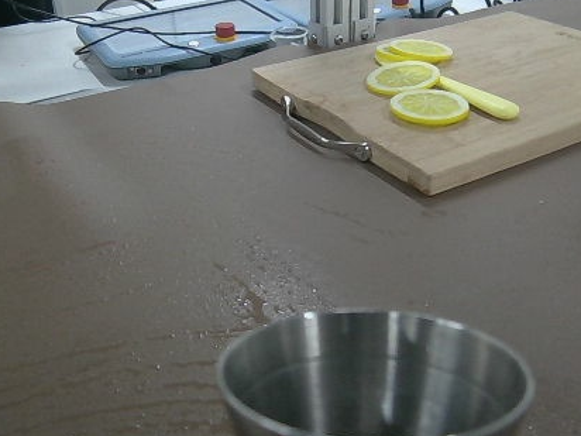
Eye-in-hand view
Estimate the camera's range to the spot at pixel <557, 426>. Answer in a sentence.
The depth at the spot at pixel <557, 426> is 26 cm.
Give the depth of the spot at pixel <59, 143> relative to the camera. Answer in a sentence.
The depth of the spot at pixel <59, 143> is 51 cm.
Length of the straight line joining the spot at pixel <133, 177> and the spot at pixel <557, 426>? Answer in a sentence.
From the spot at pixel <133, 177> to the spot at pixel <557, 426> it is 31 cm.
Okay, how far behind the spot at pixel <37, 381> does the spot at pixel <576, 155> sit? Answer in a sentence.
Subtracting the depth of the spot at pixel <37, 381> from that of the spot at pixel <576, 155> gives 17 cm.
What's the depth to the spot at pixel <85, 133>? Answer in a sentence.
The distance between the camera and the spot at pixel <85, 133> comes out to 52 cm.
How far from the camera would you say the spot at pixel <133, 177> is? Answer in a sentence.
The spot at pixel <133, 177> lies at roughly 46 cm from the camera.
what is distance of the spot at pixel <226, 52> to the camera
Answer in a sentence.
The spot at pixel <226, 52> lies at roughly 94 cm from the camera.
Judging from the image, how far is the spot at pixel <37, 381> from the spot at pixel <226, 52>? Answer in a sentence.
Measured point to point, the spot at pixel <37, 381> and the spot at pixel <226, 52> are 71 cm apart.
